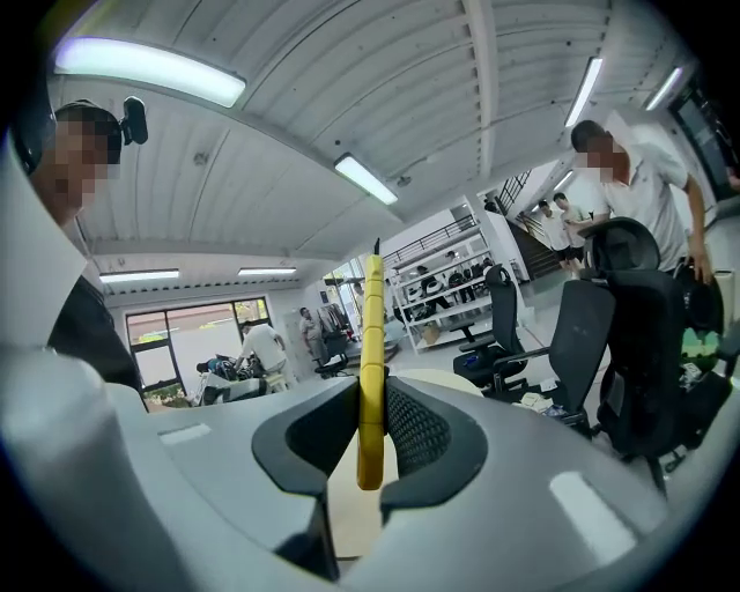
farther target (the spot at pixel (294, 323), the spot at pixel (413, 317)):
the spot at pixel (294, 323)
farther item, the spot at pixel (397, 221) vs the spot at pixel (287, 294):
the spot at pixel (287, 294)
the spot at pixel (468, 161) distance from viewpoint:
2.4 m
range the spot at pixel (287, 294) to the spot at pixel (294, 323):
1.1 m
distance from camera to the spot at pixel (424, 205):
3.5 m
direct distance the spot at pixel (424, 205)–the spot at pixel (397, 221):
0.7 m
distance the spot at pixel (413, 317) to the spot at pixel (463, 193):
2.8 m
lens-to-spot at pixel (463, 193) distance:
3.0 m
